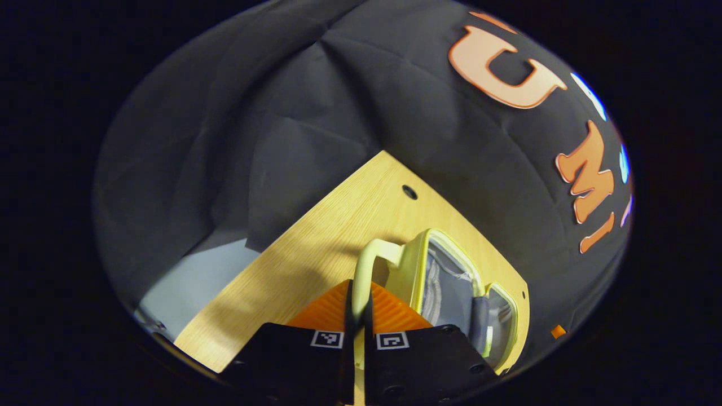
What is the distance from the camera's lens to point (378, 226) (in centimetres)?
34.8

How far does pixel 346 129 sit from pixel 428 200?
0.399 metres

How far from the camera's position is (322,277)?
8.21 inches

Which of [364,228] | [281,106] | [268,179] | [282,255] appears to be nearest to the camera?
[282,255]

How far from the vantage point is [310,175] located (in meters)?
0.694

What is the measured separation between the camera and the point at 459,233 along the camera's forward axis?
0.550 meters

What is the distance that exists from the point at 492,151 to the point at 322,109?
0.572 metres

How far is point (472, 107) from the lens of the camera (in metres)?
0.373

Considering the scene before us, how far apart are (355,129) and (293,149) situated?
0.800 ft

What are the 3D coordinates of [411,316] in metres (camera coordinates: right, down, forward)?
(0.029, 0.073, 0.084)

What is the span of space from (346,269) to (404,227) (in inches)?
8.14

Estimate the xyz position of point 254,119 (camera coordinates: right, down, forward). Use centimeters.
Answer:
(-36.8, -34.1, 47.8)

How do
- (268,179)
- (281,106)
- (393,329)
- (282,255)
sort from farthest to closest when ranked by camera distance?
(268,179), (281,106), (282,255), (393,329)

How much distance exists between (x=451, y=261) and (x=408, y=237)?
116mm

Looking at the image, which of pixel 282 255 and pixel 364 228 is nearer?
pixel 282 255

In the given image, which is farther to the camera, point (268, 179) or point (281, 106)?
point (268, 179)

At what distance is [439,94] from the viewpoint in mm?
394

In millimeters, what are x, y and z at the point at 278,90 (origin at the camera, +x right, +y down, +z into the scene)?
(-268, -430, 428)

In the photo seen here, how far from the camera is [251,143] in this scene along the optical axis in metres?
0.544

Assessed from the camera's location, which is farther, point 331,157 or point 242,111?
point 331,157

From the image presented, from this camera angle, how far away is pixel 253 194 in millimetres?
713

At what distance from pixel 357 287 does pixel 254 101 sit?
0.644 metres

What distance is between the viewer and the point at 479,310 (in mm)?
246
